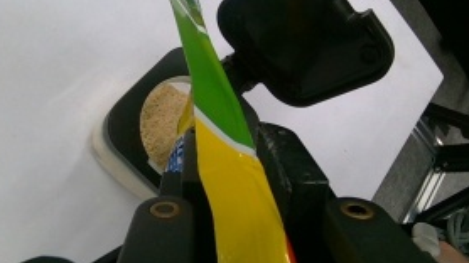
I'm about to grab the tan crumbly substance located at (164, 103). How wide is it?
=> roughly 2 cm
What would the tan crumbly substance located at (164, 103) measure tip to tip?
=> Around 4 cm long.
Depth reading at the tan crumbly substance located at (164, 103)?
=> 19 cm or so.
